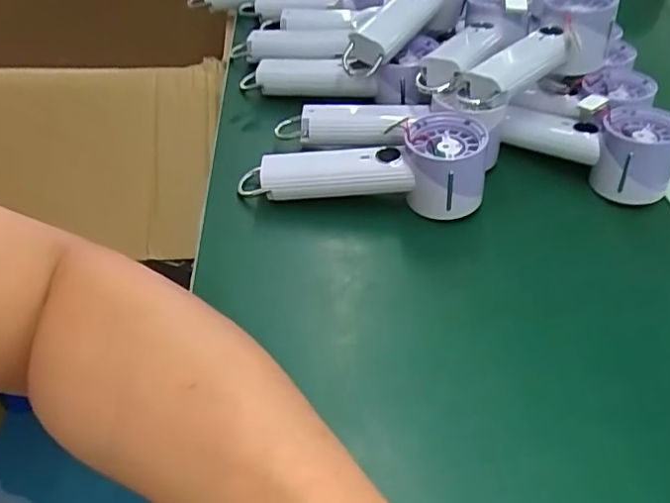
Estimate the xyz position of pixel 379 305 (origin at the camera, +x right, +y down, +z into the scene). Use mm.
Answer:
(31, 37, 378)

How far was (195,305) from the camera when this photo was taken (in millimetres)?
302

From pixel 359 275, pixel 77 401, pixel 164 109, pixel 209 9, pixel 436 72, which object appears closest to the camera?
pixel 77 401

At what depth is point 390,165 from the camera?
0.422m

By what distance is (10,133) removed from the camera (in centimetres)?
63.1

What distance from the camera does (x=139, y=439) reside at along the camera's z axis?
0.827ft

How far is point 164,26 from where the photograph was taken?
2.341 feet

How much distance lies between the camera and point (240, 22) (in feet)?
2.153

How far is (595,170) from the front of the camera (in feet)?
1.510

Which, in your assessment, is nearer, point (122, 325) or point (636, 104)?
point (122, 325)

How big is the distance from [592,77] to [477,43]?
109 millimetres

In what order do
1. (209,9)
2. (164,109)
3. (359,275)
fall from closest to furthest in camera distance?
(359,275)
(164,109)
(209,9)

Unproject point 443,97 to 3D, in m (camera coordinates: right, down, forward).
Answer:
(0.089, -0.126, 0.452)

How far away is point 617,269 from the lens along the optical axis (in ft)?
1.398

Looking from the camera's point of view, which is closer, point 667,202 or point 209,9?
point 667,202

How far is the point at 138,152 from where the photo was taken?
23.38 inches

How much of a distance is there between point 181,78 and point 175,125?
0.063 m

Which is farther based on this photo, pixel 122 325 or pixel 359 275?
pixel 359 275

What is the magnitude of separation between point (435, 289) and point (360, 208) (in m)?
0.097

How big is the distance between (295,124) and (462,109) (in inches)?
5.71

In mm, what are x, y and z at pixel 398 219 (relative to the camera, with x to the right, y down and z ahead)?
(52, -26, 451)

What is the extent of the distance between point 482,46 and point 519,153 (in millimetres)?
114

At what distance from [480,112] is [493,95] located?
1.6 centimetres
